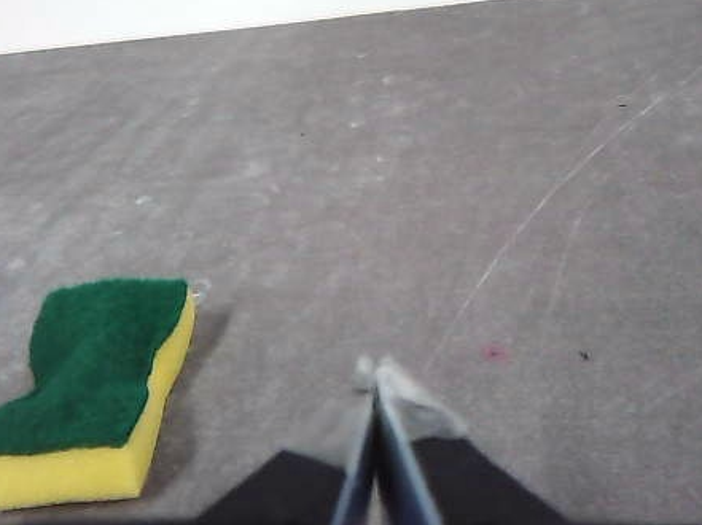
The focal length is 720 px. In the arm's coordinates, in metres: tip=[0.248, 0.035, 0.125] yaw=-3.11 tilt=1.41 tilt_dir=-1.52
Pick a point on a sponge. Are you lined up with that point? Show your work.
Sponge: at (86, 390)
Spot straight below the gripper: below the picture
Gap right in the picture ≈ -0.116 m
Gap up in the picture ≈ 0.102 m
Picture right, in the arm's axes = (cos(yaw), sin(yaw)) = (cos(-3.11), sin(-3.11)) = (-1.000, -0.032)
Picture up, in the arm's axes = (-sin(yaw), cos(yaw)) = (0.032, -1.000)
Move = gap right × picture right + gap up × picture up = -0.116 × (-1.000, -0.032) + 0.102 × (0.032, -1.000) = (0.119, -0.098) m
Goal = tip + move = (0.248, 0.035) + (0.119, -0.098) = (0.367, -0.063) m
Length of the move = √(0.119² + (-0.098)²) = 0.154 m
Lined up (within 0.02 m)? 0.154 ≥ 0.02, so no
